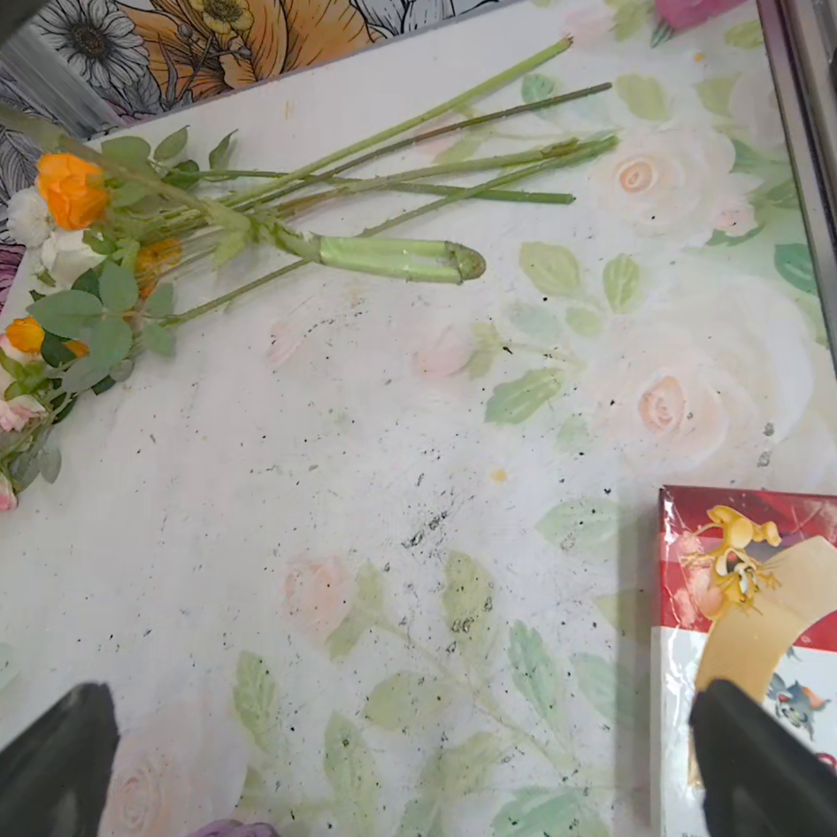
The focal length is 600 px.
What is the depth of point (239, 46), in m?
0.66
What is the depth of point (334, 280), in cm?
45.6
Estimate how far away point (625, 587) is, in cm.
29.6
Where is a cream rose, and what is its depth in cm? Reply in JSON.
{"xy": [665, 176], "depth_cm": 38.1}
